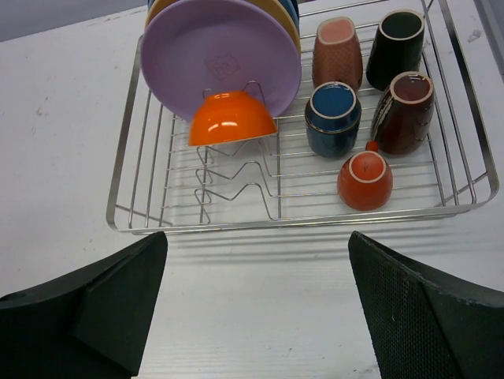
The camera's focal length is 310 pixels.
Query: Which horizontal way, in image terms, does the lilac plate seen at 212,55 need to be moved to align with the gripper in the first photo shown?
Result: right
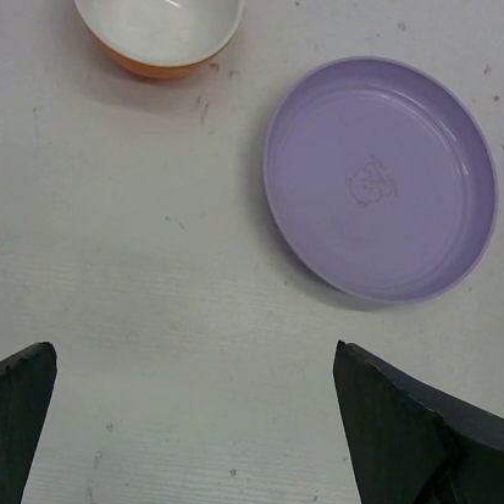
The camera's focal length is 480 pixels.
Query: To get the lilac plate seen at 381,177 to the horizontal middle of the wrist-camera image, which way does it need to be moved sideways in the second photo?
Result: left
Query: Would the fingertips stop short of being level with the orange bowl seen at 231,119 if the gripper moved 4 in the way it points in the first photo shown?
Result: Yes.
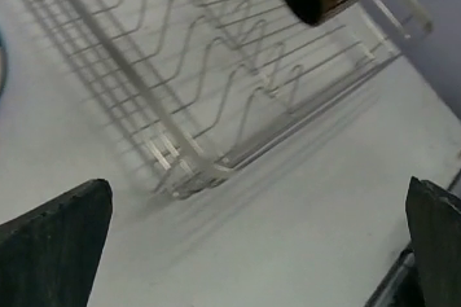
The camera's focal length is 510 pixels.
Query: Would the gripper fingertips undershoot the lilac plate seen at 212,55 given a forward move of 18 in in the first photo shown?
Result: No.
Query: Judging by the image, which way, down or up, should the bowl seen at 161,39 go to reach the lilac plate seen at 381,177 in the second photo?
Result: down
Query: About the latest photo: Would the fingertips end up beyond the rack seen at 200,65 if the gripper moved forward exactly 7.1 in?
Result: No.
